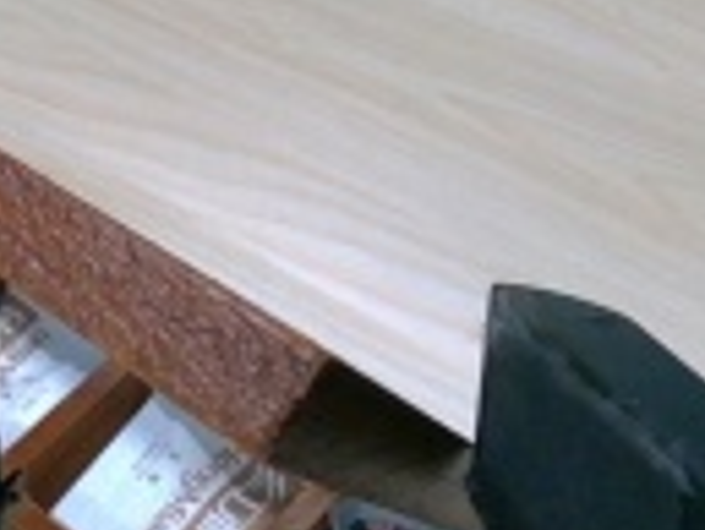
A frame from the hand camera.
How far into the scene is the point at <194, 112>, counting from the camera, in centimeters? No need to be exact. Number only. 43
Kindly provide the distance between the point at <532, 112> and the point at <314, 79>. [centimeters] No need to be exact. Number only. 8
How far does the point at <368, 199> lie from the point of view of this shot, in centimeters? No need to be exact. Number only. 40
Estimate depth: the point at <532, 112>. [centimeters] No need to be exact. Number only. 43
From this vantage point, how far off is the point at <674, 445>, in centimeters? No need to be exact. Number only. 7
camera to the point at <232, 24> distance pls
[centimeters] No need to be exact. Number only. 46
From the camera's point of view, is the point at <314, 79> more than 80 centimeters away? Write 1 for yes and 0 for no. 0
